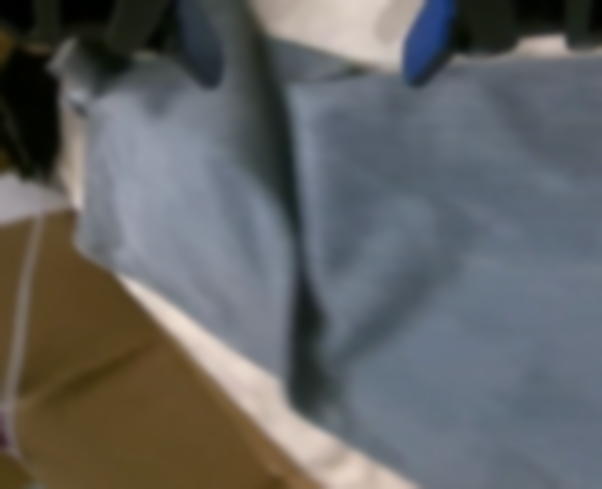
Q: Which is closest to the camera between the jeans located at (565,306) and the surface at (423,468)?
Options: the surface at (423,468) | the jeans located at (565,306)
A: the jeans located at (565,306)
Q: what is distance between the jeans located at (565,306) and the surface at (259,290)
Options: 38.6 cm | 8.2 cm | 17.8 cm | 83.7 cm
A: 17.8 cm
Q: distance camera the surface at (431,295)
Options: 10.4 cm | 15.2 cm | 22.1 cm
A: 22.1 cm
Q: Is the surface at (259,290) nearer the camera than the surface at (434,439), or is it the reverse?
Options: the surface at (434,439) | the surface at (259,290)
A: the surface at (434,439)
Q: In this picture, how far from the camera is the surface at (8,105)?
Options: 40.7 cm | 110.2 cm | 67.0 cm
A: 40.7 cm
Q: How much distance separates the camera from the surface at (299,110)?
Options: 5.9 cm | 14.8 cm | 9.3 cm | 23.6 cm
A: 23.6 cm
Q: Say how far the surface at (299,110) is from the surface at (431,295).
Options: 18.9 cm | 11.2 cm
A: 11.2 cm
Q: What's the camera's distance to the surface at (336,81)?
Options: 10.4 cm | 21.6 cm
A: 21.6 cm
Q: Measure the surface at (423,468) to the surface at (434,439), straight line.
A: 2.5 cm
